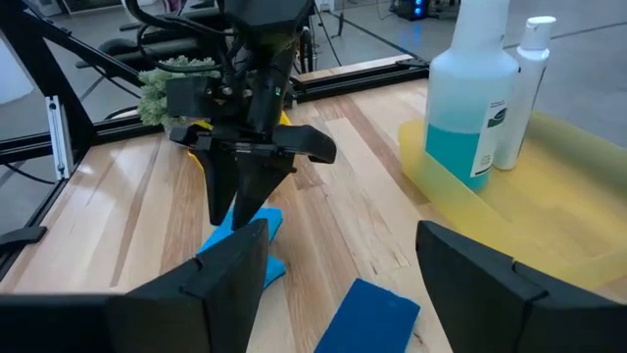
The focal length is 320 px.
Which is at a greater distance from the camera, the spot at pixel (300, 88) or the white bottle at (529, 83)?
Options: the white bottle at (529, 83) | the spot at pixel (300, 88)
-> the spot at pixel (300, 88)
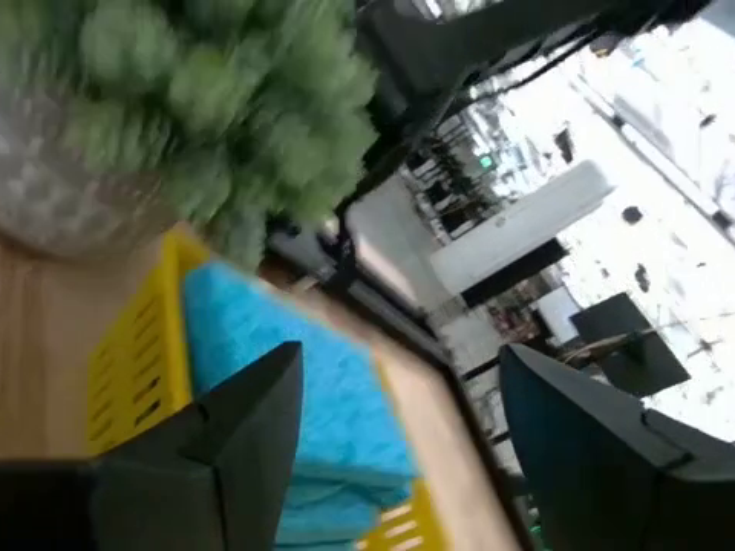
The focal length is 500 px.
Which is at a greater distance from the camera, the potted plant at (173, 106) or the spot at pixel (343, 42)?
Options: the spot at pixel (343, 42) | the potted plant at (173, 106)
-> the spot at pixel (343, 42)
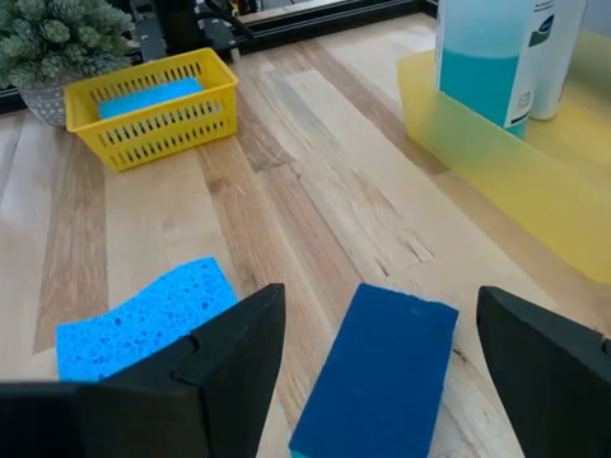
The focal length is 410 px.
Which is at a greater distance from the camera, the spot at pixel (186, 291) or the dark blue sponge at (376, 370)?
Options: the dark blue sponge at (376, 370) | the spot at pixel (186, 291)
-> the spot at pixel (186, 291)
